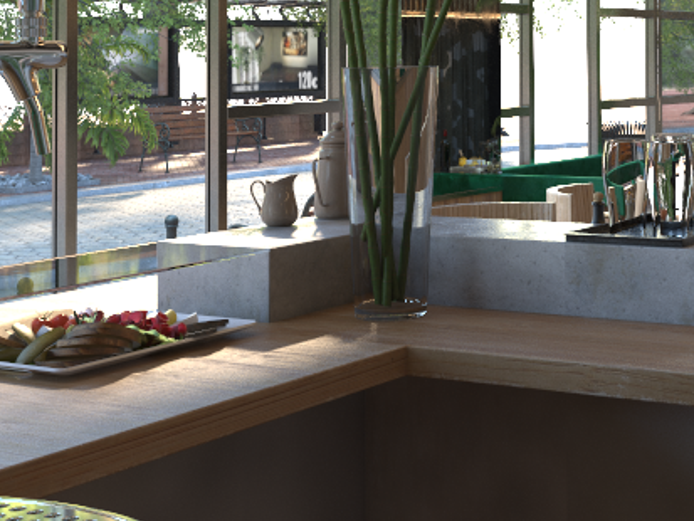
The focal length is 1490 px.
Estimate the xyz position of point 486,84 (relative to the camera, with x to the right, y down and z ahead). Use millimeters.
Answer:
(819, -1039, 9012)

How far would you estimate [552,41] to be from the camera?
10.4 metres

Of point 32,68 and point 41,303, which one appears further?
point 41,303

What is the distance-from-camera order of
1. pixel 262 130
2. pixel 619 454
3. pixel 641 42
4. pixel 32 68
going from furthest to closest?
pixel 641 42, pixel 262 130, pixel 619 454, pixel 32 68

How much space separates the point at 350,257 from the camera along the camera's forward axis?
3.40 metres

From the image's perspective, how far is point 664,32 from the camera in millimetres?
11607

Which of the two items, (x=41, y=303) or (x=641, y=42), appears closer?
(x=41, y=303)

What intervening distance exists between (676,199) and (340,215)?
96 centimetres

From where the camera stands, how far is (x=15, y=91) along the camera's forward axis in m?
1.15

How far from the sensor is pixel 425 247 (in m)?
3.16

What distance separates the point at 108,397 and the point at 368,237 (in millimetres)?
724

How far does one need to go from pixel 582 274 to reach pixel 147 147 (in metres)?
4.66

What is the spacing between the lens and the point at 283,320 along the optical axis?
3233 millimetres

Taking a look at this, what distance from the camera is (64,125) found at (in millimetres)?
7032

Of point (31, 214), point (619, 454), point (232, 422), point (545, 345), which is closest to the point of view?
point (232, 422)

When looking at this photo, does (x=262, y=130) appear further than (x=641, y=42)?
No

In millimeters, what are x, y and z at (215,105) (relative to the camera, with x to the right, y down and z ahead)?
(-659, -788, 7785)

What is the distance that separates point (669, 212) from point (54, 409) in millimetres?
1236

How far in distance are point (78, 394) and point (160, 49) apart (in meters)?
5.06

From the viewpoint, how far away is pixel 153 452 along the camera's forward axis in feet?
7.91

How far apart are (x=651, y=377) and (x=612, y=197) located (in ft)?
2.00

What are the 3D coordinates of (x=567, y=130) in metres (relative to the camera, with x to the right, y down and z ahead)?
(1.56, -0.91, 10.69)

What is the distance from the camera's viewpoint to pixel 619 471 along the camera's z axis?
10.2ft
